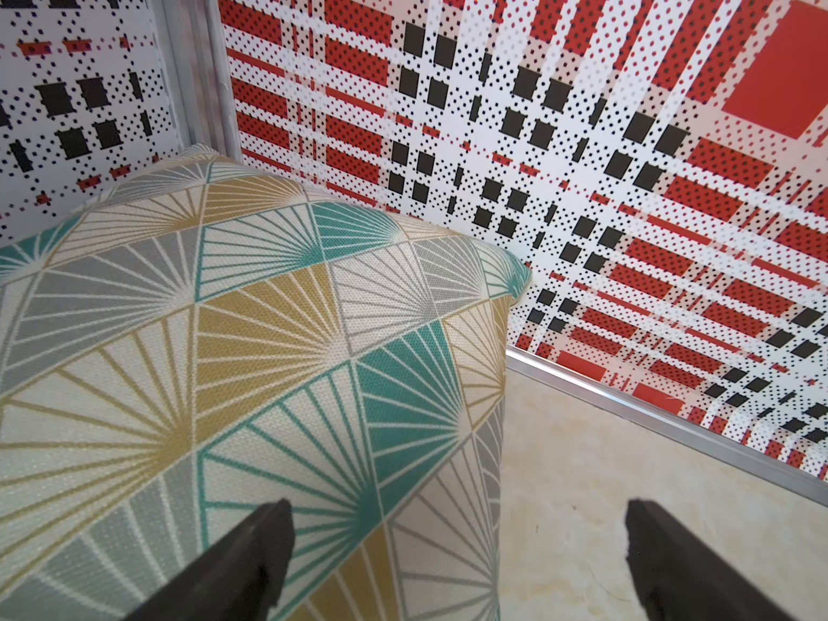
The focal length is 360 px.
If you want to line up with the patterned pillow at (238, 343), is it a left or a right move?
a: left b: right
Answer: a: left
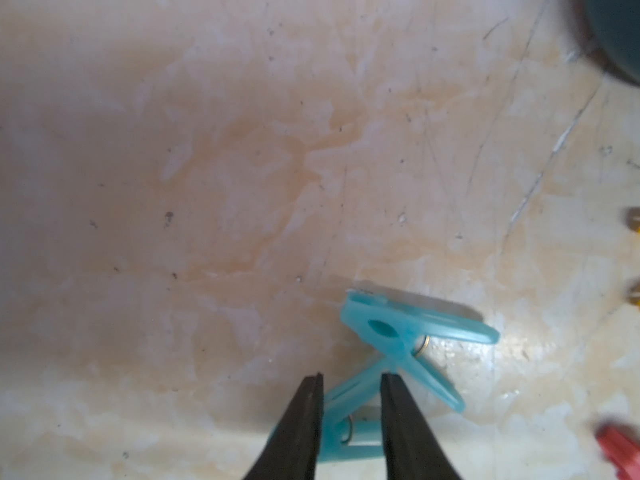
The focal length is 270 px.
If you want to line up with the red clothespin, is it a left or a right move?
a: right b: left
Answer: a: right
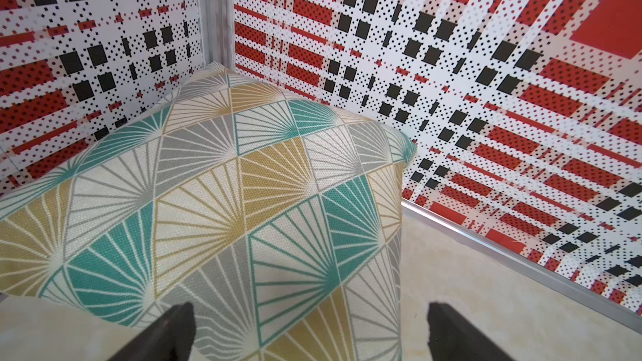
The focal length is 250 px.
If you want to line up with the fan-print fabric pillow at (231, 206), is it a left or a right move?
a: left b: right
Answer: a: left
